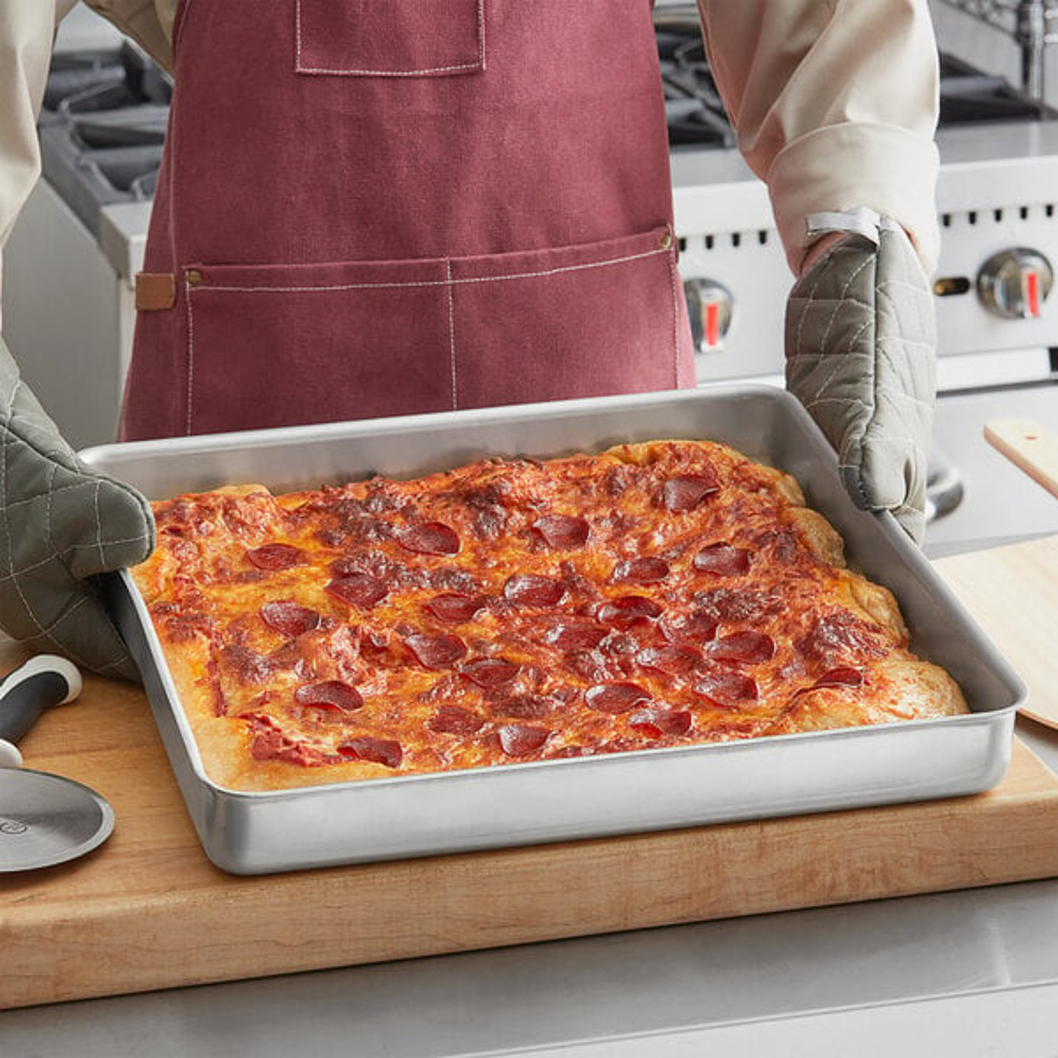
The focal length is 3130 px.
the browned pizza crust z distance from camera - 1.67m
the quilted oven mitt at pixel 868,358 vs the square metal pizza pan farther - the quilted oven mitt
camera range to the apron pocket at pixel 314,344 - 1.99m
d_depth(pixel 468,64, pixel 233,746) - 0.45m
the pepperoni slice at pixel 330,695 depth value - 1.58m
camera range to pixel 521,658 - 1.62m
